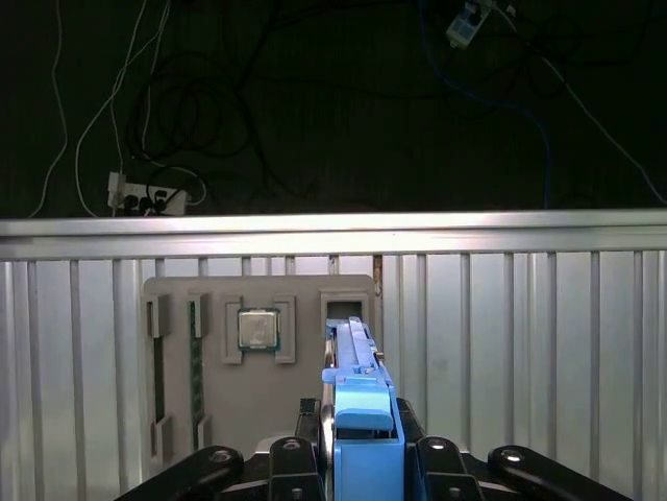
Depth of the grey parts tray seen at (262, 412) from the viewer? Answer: 37.0 centimeters
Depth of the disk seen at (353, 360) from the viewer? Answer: 16.9 centimeters
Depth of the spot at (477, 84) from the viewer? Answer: 119.1 centimeters
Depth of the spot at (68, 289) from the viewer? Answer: 37.5 centimeters
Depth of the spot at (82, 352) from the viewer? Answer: 37.7 centimeters
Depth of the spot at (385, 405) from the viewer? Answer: 12.3 centimeters
